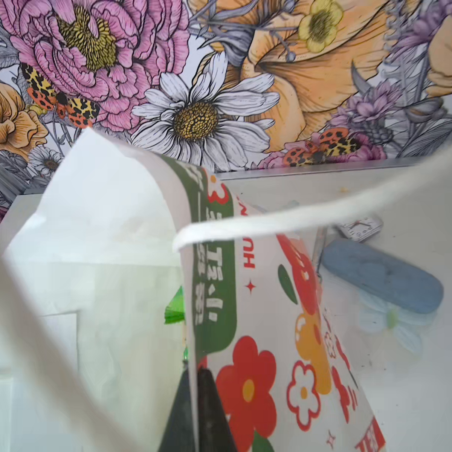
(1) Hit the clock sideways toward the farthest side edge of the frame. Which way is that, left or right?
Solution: left
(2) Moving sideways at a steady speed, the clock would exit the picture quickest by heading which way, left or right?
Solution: right
